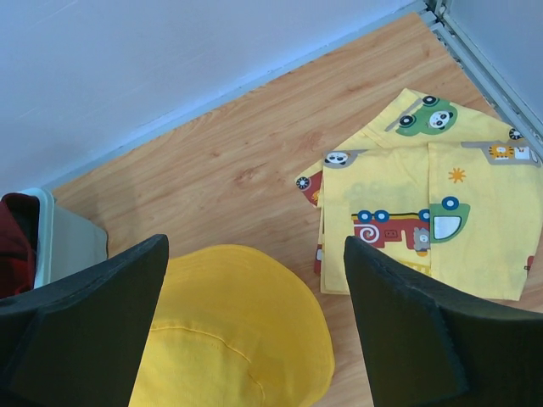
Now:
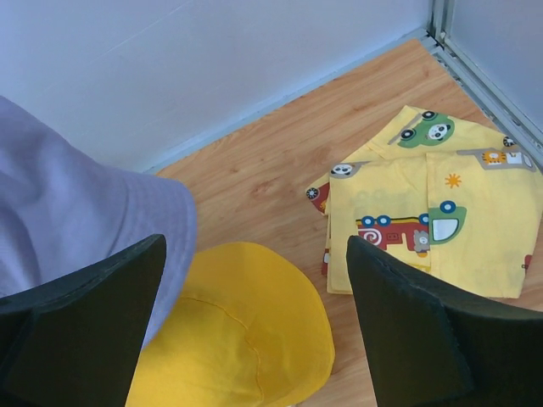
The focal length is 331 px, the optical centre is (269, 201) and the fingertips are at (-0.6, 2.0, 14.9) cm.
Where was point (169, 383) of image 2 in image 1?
out of view
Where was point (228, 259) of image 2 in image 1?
[218, 267]
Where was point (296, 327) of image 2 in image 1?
[298, 344]
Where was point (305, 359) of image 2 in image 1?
[307, 377]
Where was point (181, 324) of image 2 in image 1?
[169, 360]
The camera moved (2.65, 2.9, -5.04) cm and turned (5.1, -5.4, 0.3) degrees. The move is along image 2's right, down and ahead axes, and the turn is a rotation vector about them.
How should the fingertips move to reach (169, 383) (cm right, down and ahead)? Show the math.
Same point in image 1: out of view, so can't triangulate
Depth by eye: about 25.5 cm
Right of the camera: about -7.8 cm
Down from the camera: about 14.2 cm
From the fingertips = (right, down, depth) - fingertips = (-7.8, 14.2, 25.5) - (-0.6, 2.0, 14.9) = (-7.2, 12.2, 10.6) cm
If I closed now, would that point be between the fingertips? no
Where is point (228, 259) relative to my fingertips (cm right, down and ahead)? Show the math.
Same point in image 1: (218, 267)
Lens distortion: small
Without the rotation = (218, 267) rotated by (-5.1, 5.4, -0.3) degrees = (249, 298)
Shift in y = 298 - 259 = 39 px
Pixels from centre = 298 - 201 = 97 px
Depth = (focal length * move down - pixels from centre * move ahead) / shift = (331 * 2.9 - 97 * (-5.04)) / 39 = (959.9 - (-488.88)) / 39 = 1448.78 / 39 = 37.1 cm
Right of the camera = (x - centre x) * depth / focal length = (228 - 269) * 37.1 / 331 = -4.6 cm
Down from the camera = (y - centre y) * depth / focal length = (259 - 201) * 37.1 / 331 = 6.5 cm
From the fingertips = (right, down, depth) - fingertips = (-4.6, 6.5, 37.1) - (-0.6, 2.0, 14.9) = (-4.0, 4.5, 22.2) cm
If I closed now, would that point be between the fingertips? no
